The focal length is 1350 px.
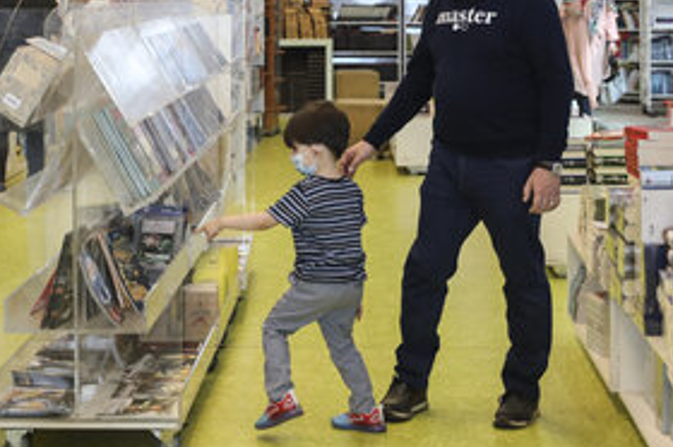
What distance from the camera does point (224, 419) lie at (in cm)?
456

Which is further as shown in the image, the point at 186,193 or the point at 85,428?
the point at 186,193

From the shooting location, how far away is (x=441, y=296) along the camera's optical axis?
4.43m

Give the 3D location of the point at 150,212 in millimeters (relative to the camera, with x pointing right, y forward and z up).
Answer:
(-674, 4874, 40)

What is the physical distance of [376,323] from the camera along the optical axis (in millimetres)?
5907

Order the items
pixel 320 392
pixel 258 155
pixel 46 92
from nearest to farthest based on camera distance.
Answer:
pixel 46 92 < pixel 320 392 < pixel 258 155

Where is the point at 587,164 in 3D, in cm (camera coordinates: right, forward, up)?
(114, 610, 27)

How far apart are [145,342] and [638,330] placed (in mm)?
1756

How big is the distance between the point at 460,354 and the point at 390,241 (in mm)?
2548

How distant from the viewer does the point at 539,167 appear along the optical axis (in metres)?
4.19

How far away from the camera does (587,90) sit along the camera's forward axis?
9.11m

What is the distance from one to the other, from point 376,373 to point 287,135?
51.8 inches

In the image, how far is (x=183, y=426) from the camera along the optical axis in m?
4.42

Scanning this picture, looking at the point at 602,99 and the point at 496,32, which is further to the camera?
the point at 602,99

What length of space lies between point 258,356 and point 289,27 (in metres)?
8.97

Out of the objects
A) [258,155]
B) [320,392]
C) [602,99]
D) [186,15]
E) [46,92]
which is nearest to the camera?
[46,92]

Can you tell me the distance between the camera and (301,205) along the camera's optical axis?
4169mm

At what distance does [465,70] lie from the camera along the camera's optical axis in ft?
13.9

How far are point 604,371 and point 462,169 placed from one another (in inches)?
41.7

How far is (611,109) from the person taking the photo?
15507mm

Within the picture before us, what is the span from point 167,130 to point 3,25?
11.6ft

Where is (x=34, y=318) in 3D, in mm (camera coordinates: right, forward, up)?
(-926, 4144, -290)

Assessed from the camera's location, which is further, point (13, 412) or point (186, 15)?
point (186, 15)
